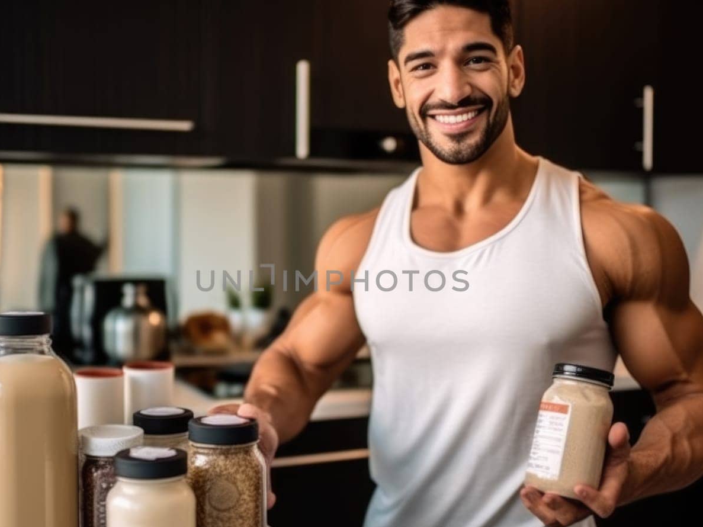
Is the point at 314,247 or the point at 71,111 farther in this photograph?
the point at 314,247

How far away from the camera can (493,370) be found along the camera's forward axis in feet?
4.61

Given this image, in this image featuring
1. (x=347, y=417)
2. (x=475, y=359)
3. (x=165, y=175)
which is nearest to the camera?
(x=475, y=359)

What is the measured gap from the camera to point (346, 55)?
2.49 m

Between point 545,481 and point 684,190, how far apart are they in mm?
2398

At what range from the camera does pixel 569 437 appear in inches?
38.8

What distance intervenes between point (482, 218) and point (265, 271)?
1.40 meters

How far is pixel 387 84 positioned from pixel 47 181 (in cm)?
93

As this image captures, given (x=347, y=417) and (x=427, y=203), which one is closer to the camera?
(x=427, y=203)

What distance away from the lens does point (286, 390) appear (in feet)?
5.08

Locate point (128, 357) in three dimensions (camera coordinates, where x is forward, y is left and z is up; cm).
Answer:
(240, 56, -24)

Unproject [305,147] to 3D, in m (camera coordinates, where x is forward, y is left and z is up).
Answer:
(2.44, 0.12, 0.30)

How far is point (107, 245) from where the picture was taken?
8.60 feet

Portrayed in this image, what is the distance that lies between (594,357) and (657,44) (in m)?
1.74

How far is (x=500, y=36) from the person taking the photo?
1482 mm

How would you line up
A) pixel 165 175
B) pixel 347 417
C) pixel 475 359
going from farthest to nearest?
1. pixel 165 175
2. pixel 347 417
3. pixel 475 359

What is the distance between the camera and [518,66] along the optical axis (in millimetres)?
1544

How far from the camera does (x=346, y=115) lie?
2497mm

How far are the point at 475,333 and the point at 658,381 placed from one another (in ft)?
0.95

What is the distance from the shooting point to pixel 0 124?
85.5 inches

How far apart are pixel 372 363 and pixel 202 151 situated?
955mm

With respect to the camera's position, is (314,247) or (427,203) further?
(314,247)

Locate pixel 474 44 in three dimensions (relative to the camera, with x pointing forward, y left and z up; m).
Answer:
(1.45, -0.18, 0.33)
